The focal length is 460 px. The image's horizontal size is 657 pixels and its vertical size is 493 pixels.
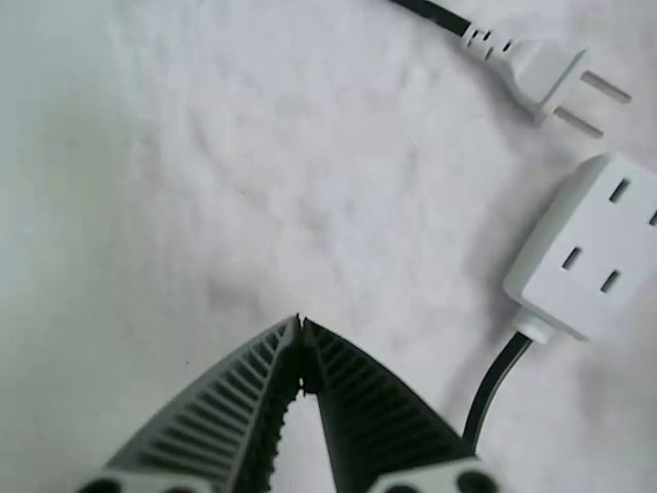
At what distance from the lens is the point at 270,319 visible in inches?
6.45

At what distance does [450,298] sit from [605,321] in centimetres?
4.4

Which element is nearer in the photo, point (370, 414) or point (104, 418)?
point (370, 414)

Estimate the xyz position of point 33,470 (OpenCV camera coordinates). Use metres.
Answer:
(-0.115, 0.087, 0.180)

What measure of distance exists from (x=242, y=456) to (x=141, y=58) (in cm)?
15.4

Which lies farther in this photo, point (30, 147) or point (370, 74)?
point (30, 147)

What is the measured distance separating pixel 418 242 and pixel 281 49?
0.08m

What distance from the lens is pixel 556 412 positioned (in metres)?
0.15

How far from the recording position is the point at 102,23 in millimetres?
179

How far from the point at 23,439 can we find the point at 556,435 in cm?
19.5

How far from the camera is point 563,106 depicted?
148 mm

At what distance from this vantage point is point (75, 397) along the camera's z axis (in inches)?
6.96

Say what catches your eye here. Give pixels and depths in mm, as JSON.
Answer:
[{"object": "white flat two-prong plug", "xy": [544, 81], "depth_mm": 139}, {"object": "white square outlet block", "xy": [595, 241], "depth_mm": 127}]

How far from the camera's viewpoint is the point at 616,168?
0.413 ft

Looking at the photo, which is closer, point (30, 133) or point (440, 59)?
point (440, 59)

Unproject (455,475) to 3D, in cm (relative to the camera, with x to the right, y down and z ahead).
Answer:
(2.0, 3.6, 7.4)

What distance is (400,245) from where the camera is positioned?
15.7 cm

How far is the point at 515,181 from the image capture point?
0.494 feet
